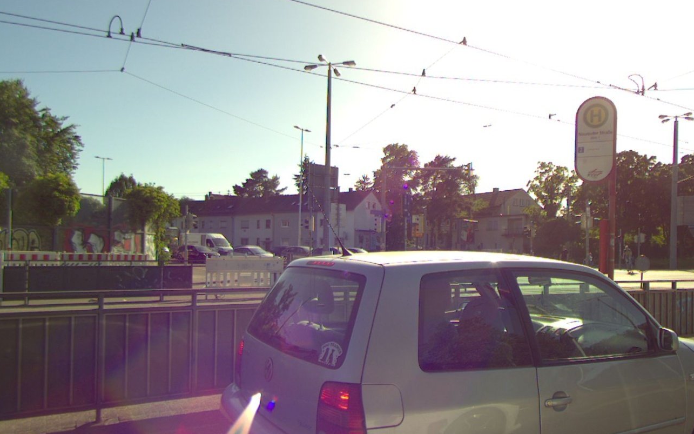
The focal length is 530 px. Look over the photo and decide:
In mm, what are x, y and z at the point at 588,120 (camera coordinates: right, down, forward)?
(3462, -1316, 7547)

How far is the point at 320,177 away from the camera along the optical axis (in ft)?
108

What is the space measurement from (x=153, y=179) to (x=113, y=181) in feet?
27.9

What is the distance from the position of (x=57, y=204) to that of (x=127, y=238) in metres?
5.09

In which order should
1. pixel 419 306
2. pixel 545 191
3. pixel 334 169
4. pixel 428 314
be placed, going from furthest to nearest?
pixel 545 191 > pixel 334 169 > pixel 428 314 > pixel 419 306

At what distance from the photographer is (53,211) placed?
22.5 meters

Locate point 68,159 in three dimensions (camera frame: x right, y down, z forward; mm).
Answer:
(-24985, -4904, 49010)

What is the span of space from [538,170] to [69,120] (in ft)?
184

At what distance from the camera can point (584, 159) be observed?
24.7 feet

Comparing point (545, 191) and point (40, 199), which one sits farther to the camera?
point (545, 191)

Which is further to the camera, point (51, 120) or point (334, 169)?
point (51, 120)

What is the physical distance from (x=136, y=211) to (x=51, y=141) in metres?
22.9

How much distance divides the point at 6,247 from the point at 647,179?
6239 centimetres

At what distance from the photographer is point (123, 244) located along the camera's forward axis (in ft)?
87.5

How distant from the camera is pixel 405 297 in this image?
2320 millimetres

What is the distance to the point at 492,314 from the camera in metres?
2.86

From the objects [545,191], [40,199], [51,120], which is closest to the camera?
[40,199]

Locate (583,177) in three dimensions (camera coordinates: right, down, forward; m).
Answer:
(3.40, -0.54, 7.55)

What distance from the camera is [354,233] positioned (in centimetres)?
7568

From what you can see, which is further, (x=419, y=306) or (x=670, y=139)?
(x=670, y=139)

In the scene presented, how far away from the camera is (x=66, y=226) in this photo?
76.5ft

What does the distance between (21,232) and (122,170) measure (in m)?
14.8

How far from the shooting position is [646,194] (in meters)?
59.0
